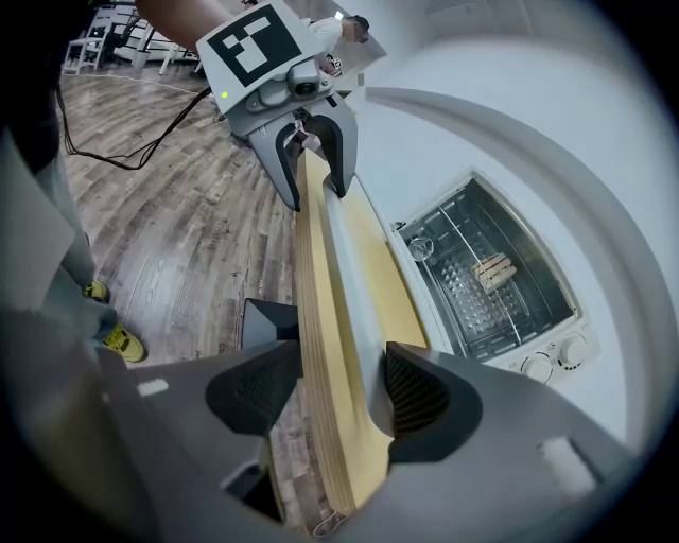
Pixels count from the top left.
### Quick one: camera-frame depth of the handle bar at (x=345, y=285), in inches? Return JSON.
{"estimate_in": 4.5}

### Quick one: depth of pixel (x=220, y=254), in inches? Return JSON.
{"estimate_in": 29.4}

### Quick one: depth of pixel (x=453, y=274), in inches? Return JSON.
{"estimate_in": 17.8}

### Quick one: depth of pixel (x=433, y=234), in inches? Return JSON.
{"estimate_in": 15.7}

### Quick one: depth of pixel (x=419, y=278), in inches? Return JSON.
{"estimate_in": 11.7}

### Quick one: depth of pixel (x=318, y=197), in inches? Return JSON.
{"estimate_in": 9.2}

